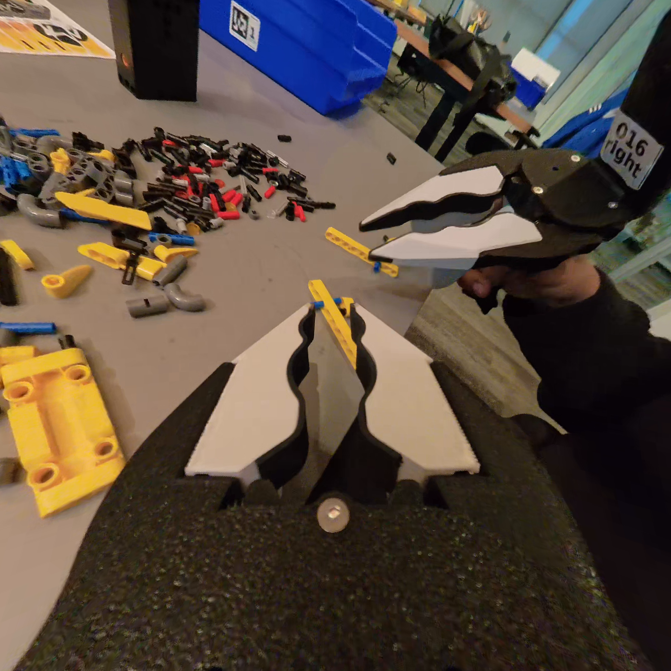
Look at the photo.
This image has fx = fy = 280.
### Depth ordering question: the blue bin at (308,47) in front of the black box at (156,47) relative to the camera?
No.

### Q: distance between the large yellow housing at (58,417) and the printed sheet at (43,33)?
33.2 cm.

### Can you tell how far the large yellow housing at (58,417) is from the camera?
10.5 cm.

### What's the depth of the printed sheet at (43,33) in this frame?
22.9 cm.

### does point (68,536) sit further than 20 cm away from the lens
No.

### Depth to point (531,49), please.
479.1 cm.

